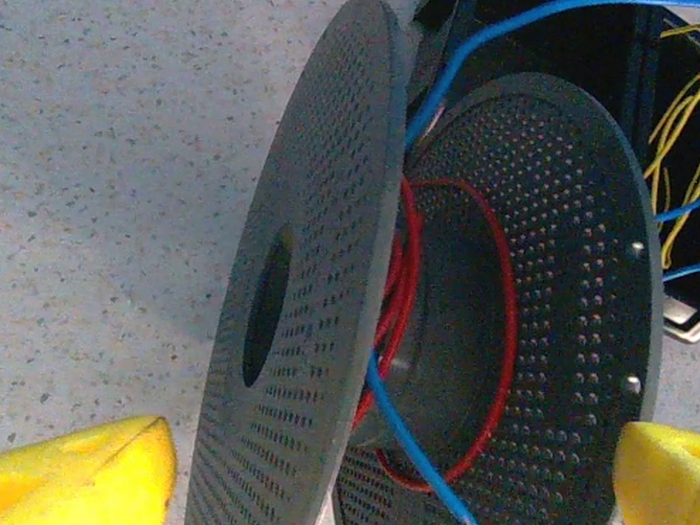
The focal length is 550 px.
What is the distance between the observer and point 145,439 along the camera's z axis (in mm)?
87

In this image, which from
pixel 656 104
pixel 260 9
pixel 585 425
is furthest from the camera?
pixel 656 104

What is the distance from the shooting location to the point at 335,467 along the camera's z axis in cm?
9.1

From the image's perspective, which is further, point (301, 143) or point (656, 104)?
point (656, 104)

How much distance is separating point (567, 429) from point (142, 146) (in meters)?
0.24

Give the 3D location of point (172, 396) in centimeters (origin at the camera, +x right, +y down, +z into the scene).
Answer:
(-8.2, 6.2, 26.3)

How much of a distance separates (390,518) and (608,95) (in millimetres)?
260

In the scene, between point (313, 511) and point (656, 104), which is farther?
point (656, 104)

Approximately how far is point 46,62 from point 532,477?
10.96 inches

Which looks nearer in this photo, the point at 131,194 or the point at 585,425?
the point at 585,425

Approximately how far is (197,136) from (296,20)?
0.10 metres

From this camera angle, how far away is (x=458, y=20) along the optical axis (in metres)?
0.27

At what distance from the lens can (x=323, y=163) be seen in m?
0.14

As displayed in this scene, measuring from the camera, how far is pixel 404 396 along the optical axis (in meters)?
0.16

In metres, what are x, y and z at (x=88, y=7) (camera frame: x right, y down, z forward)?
(-0.132, -0.129, 0.282)

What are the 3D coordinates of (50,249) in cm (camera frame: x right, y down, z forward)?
(-13.5, -0.6, 25.7)

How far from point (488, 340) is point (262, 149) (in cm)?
18.6

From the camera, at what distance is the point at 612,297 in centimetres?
12.4

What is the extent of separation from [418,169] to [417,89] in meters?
0.07

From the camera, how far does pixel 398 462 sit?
19.5 cm

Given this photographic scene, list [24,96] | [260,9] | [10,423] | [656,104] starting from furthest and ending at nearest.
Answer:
[656,104], [260,9], [24,96], [10,423]

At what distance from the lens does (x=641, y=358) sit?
0.11m

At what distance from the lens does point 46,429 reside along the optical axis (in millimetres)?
244
